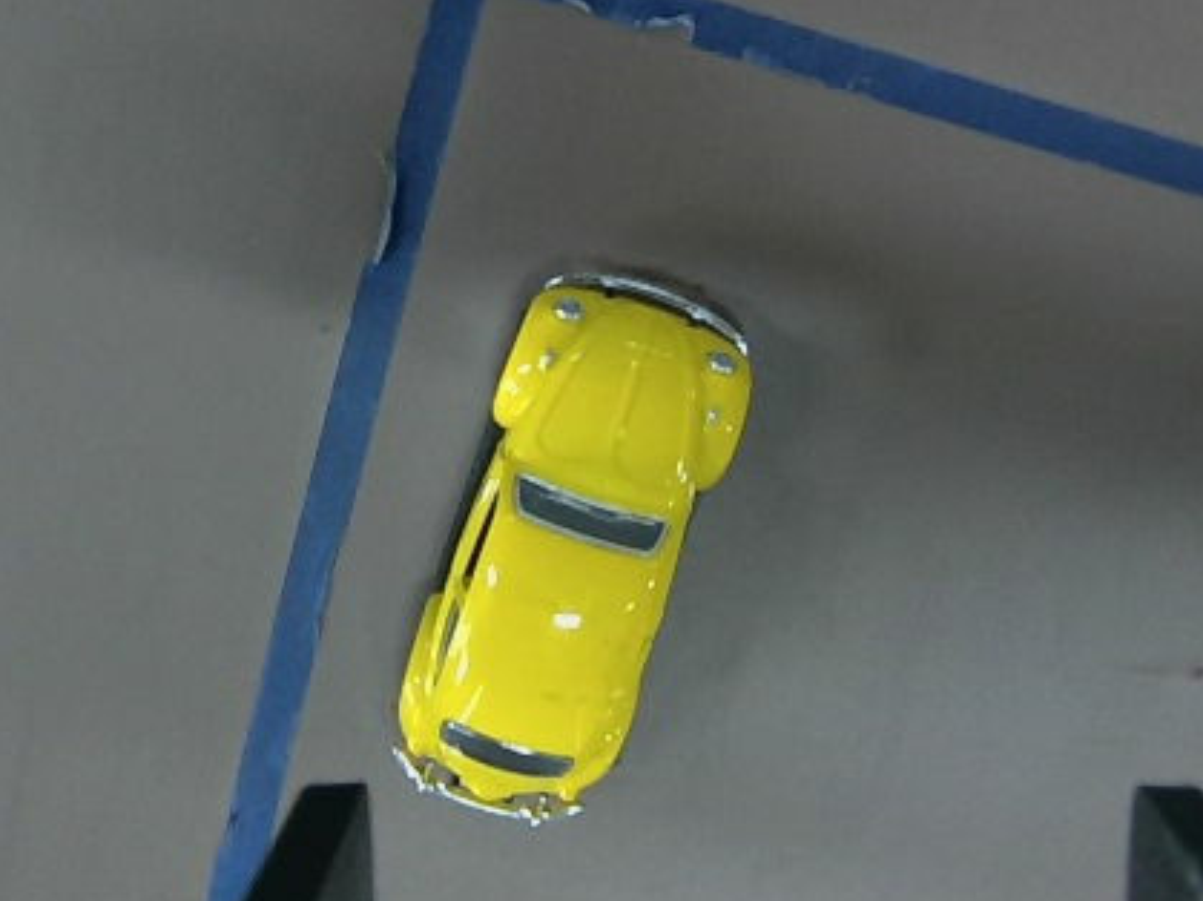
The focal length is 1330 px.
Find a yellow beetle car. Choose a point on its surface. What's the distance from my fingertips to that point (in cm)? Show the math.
Where the fingertips would meet: pixel (742, 823), depth: about 16.0 cm
Yellow beetle car: pixel (621, 397), depth: about 24.6 cm
Forward = object depth - fingertip depth = 24.6 - 16.0 = 8.6 cm
Right of the fingertips: about -1.6 cm
Down from the fingertips: about -4.8 cm
Total distance = sqrt(forward^2 + right^2 + down^2) = sqrt(8.6^2 + (-1.6)^2 + (-4.8)^2) = 10.0 cm
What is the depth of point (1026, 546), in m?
0.284
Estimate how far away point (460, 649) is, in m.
0.245
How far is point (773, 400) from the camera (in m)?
0.277
